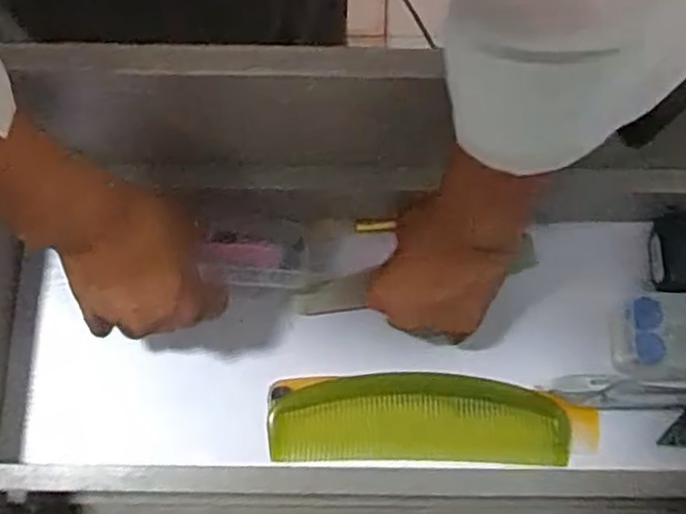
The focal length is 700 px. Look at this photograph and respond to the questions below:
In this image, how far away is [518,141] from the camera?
0.300 meters

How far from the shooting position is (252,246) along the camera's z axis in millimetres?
466

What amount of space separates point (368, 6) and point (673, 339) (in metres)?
0.832

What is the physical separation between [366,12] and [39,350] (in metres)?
0.831

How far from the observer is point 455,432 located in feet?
1.539

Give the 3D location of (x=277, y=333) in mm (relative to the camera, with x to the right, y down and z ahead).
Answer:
(-45, 53, 490)

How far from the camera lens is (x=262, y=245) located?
0.467 meters

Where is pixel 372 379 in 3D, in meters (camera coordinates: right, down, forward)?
(0.020, 0.084, 0.483)

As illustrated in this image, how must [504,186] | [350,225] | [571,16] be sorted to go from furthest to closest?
1. [350,225]
2. [504,186]
3. [571,16]

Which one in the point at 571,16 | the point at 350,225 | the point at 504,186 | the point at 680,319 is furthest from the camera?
the point at 350,225

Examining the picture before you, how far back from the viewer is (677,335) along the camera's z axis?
1.476 feet

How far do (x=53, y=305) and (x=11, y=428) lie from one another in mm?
84

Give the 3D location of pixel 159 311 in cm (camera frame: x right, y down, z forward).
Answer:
(-10.0, 3.0, 38.4)

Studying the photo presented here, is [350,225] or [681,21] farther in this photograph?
[350,225]

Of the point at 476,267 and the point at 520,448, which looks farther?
the point at 520,448

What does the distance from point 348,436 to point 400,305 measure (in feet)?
0.323

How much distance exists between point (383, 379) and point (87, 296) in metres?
0.203

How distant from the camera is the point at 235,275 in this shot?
46.3 cm

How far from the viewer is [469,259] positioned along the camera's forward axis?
41.9 centimetres

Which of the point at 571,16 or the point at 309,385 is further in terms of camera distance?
the point at 309,385

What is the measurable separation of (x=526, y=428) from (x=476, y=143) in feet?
0.762

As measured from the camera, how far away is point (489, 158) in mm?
313

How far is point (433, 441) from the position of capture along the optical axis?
467 mm
